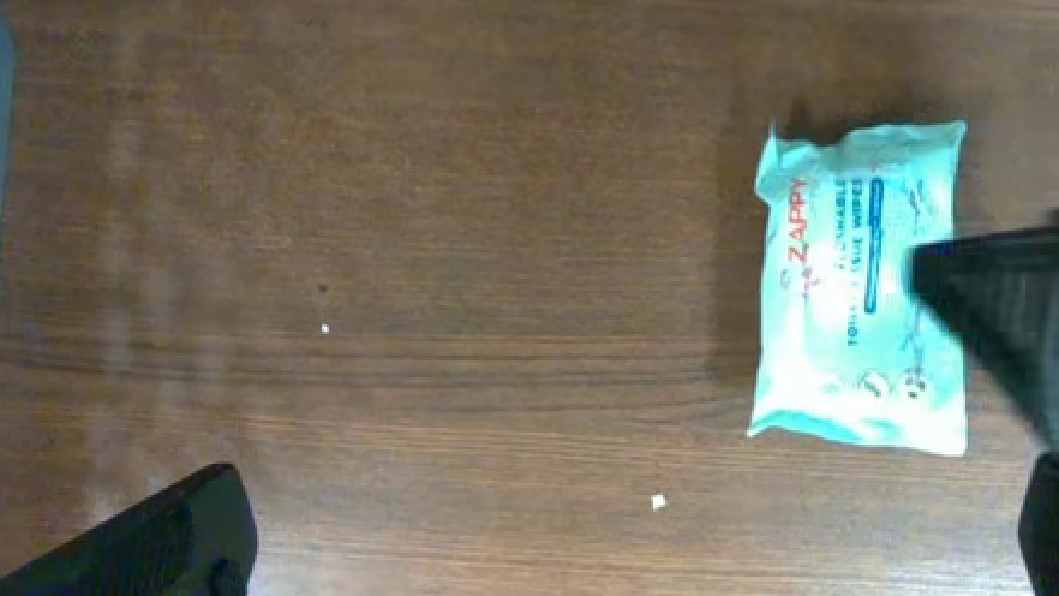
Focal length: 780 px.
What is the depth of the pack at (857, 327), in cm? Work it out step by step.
Real size ≈ 12.0 cm
Edges: (856, 131), (858, 444)
Size in the image = √((858 - 856)² + (444 - 131)²) = 313 px
Distance = focal length · real size / size in the image = 780 · 12.0 / 313 = 29.9 cm
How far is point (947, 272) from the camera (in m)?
0.217
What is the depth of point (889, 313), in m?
0.282
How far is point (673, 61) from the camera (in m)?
0.317
